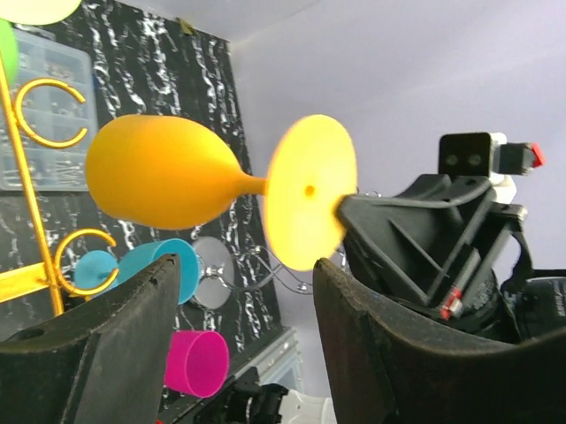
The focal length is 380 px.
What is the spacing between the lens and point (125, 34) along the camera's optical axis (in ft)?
2.132

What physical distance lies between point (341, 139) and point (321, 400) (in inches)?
22.67

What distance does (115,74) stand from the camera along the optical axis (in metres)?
0.620

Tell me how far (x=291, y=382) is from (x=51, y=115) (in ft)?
2.652

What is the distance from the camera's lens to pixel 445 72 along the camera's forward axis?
72.8 centimetres

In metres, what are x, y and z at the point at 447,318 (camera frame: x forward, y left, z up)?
(0.232, -0.097, -0.063)

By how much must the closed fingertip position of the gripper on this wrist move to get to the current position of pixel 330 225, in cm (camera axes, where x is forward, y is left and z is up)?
(5.7, -4.0, 1.2)

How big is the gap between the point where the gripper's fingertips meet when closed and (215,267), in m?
0.636

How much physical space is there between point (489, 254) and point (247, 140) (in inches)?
29.73

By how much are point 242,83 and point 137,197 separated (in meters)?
0.763

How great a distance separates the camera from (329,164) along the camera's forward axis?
0.195m

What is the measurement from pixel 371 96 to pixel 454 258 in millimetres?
623

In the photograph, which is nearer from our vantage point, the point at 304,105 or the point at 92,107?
the point at 92,107

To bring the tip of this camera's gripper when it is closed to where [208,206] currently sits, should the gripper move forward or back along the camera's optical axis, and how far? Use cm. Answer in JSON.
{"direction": "forward", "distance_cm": 8.8}

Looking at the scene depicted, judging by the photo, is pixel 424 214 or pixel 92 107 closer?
pixel 424 214

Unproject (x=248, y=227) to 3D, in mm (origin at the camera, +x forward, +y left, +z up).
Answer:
(895, 83, -36)

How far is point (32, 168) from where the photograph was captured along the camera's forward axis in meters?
0.454

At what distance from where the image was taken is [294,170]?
0.570 ft

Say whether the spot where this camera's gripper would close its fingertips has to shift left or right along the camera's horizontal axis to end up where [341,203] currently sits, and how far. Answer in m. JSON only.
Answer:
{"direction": "right", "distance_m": 0.046}

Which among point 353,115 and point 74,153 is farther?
point 353,115

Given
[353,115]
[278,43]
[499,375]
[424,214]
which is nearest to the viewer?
[499,375]

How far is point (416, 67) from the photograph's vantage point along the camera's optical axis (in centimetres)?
75.2

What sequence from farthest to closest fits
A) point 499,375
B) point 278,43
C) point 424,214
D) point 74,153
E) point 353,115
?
point 278,43 > point 353,115 > point 74,153 > point 424,214 > point 499,375

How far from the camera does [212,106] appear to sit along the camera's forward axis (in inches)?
33.02

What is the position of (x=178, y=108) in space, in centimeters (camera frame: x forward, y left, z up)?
(74.2, 20.8, 20.5)

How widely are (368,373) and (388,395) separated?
1.1 cm

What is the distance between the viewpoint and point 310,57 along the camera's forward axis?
2.817 ft
